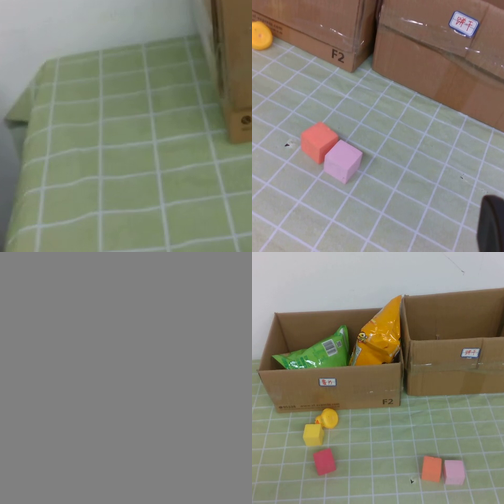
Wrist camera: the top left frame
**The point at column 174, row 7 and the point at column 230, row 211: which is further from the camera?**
the point at column 174, row 7

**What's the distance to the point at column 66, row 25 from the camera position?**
26 inches

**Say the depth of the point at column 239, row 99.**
18 inches

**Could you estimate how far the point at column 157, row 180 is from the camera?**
19 inches

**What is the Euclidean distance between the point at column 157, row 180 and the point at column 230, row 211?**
3 inches

